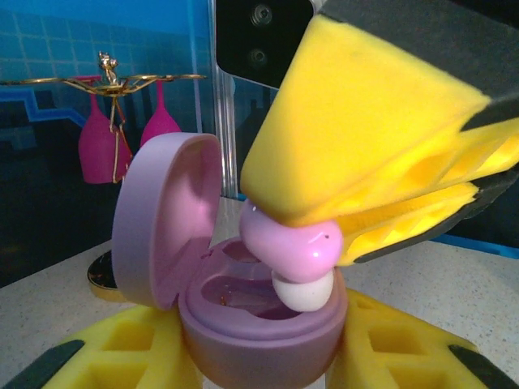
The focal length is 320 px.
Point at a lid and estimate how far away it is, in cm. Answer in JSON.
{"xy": [177, 188], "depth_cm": 8.2}
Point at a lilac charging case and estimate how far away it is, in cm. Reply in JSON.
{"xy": [247, 342], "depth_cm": 5.7}
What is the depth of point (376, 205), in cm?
5.9
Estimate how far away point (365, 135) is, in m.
0.050
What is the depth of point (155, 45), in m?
0.655
